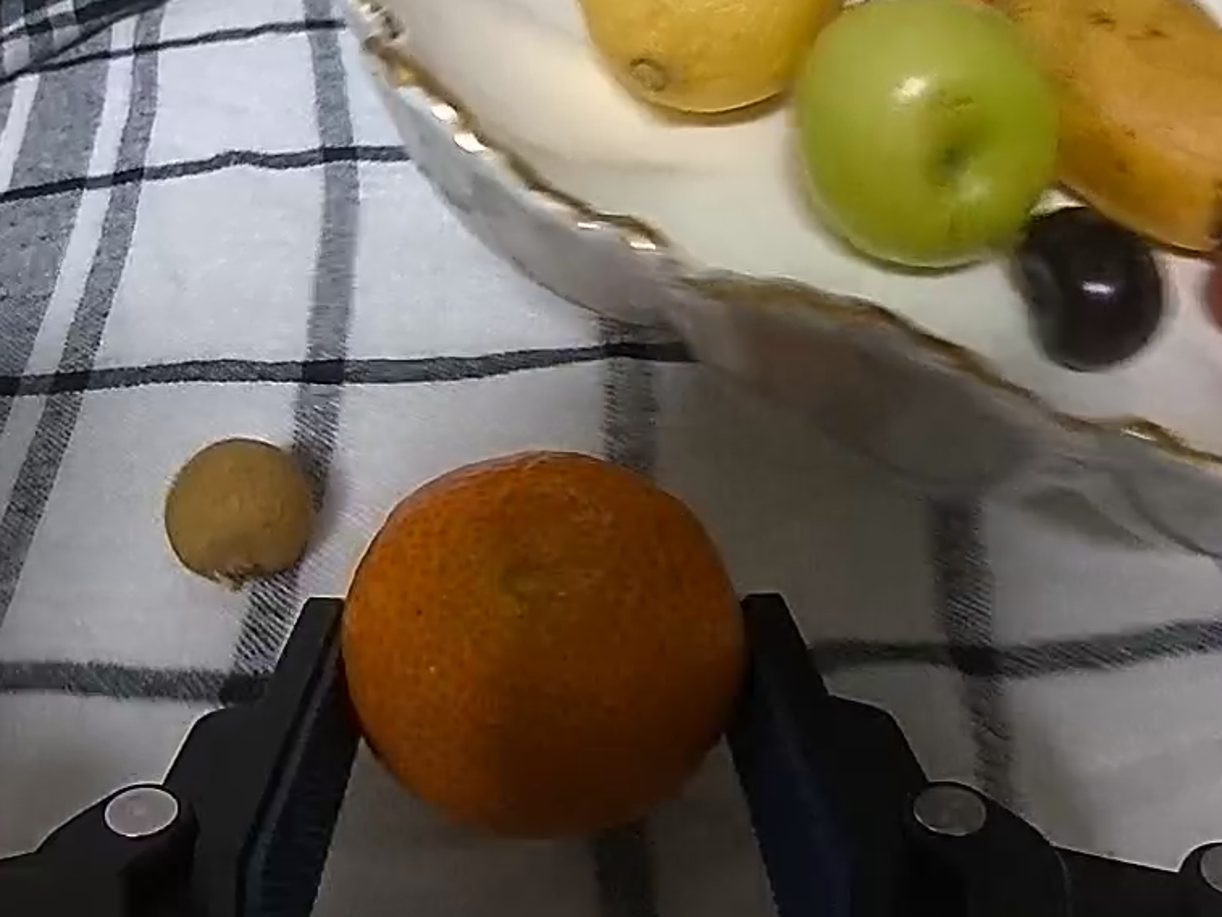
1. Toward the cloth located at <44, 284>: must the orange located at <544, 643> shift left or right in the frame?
left
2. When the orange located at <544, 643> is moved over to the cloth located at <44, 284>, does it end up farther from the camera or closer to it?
farther
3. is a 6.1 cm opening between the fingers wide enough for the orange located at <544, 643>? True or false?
true
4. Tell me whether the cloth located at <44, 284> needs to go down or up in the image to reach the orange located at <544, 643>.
down
